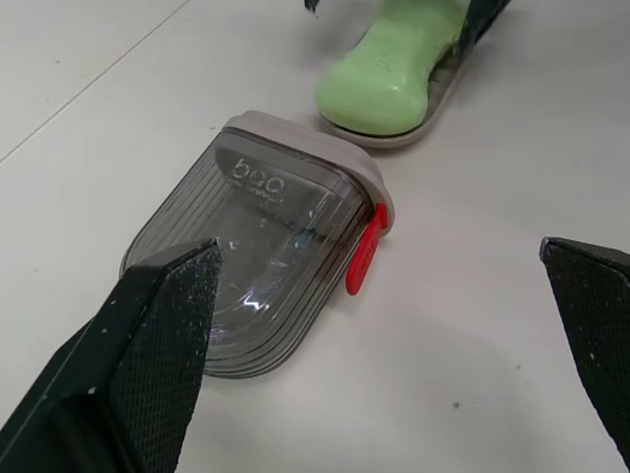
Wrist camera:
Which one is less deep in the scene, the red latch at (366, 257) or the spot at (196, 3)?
the red latch at (366, 257)
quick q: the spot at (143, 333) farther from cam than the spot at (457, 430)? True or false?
false
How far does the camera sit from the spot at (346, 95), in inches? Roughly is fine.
approx. 8 inches
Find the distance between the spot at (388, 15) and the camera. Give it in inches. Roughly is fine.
approx. 8 inches
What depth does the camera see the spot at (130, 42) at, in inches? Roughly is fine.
approx. 11 inches
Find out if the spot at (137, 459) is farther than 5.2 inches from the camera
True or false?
false
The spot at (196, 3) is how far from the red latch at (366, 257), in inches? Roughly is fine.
approx. 9 inches
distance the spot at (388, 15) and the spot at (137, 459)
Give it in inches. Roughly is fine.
approx. 8 inches
